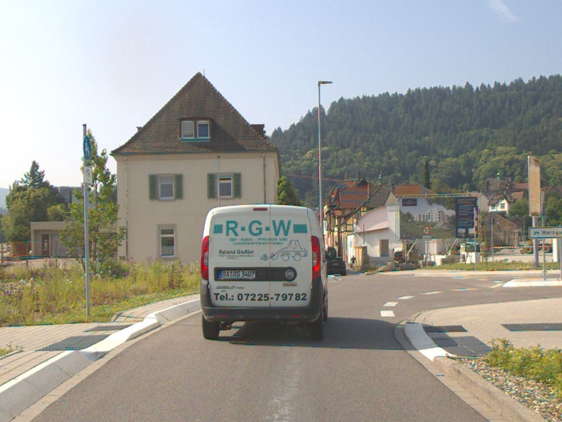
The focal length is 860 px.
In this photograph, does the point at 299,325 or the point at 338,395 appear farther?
the point at 299,325

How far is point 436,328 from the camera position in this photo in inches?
514

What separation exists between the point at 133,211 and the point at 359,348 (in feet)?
172

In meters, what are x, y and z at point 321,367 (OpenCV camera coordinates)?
(0.45, 1.67, 9.65)

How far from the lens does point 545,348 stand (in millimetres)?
9743

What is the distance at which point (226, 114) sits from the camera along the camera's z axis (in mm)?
64247

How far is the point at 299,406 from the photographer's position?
296 inches

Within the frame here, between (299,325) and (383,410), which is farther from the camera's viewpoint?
(299,325)

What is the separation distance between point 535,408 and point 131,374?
4301 millimetres

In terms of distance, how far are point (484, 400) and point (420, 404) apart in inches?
23.7

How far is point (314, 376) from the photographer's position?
9157 millimetres

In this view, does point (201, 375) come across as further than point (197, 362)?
No

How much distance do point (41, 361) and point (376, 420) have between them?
389 cm

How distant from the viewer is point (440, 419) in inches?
275

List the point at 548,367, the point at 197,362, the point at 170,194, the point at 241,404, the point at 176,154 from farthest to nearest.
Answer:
the point at 170,194, the point at 176,154, the point at 197,362, the point at 548,367, the point at 241,404

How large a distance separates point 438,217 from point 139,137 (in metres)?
23.6

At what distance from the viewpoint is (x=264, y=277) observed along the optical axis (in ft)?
37.9

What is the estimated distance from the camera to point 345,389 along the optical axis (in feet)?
27.7

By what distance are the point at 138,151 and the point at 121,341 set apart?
2009 inches

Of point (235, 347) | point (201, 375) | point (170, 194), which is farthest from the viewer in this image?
point (170, 194)

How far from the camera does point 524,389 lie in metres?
7.78

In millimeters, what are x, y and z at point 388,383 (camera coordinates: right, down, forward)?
(1074, 1640, 8625)

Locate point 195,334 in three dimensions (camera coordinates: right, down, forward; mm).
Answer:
(-1275, 1763, 12875)
